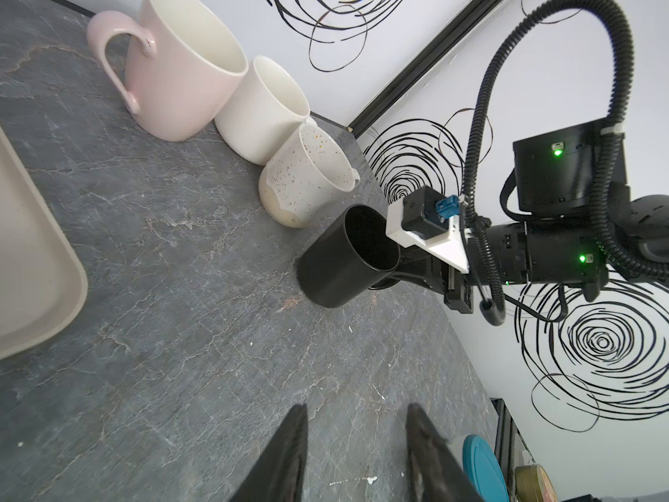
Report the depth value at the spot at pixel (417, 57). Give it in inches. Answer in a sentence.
I'd say 25.1 inches.
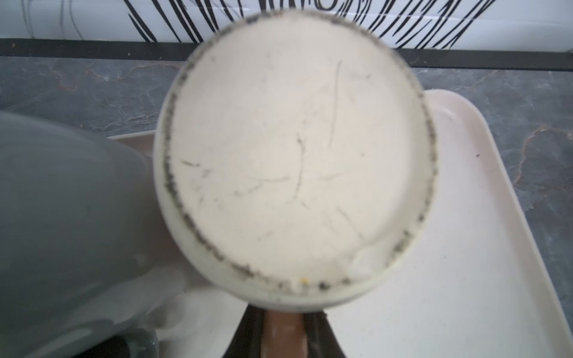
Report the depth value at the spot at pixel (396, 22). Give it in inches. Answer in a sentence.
I'd say 7.4 inches.
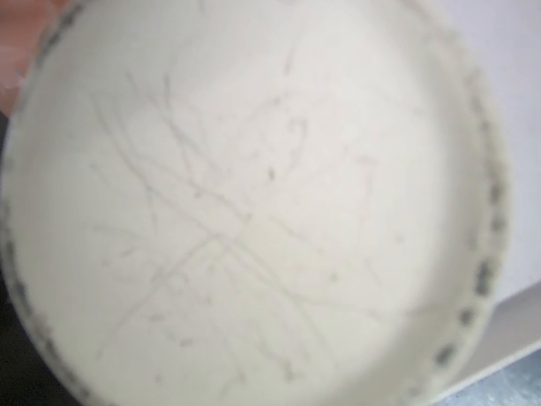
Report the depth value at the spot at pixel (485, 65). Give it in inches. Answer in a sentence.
I'd say 5.4 inches.
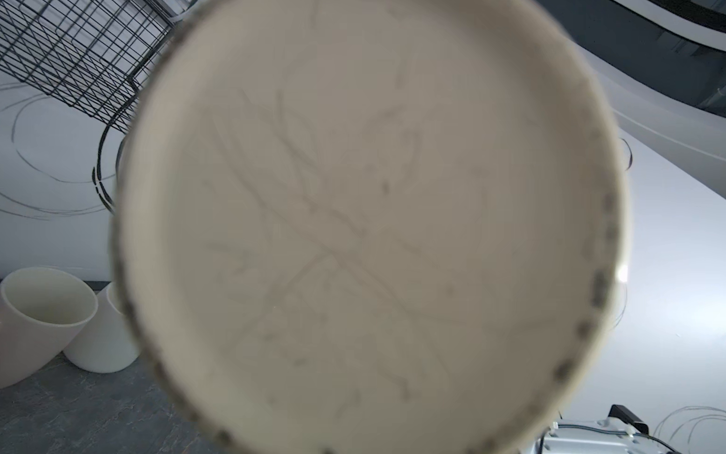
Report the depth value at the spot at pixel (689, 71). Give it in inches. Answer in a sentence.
I'd say 69.1 inches.
